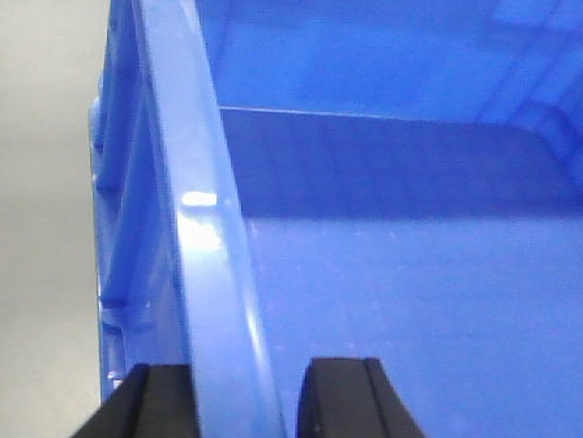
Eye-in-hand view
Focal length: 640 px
From the lens, pixel column 472, row 383 is about 12.9 in away.
The estimated depth of pixel column 463, row 50 from the camera is 15.3 in.
The camera's distance to the blue bin seen at column 429, row 299 comes out to 13.8 in.
